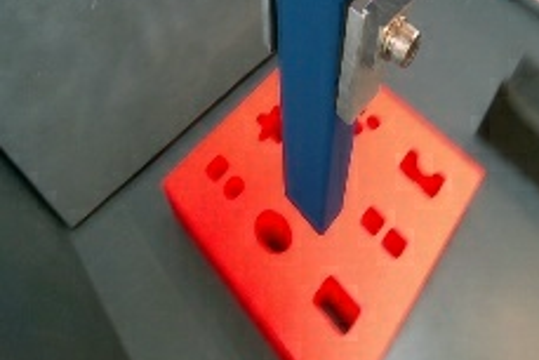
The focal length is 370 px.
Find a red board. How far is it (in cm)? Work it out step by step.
Location: (330, 304)
Edge pixels: (247, 308), (430, 125)
Span in pixels = sqrt((430 - 247)^2 + (308 - 125)^2) = 259 px
True span ≈ 23.4 cm
Depth = focal length * true span / span in pixels = 370 * 23.4 / 259 = 33.4 cm
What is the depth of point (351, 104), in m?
0.14
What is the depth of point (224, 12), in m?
0.46
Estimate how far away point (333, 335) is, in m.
0.30
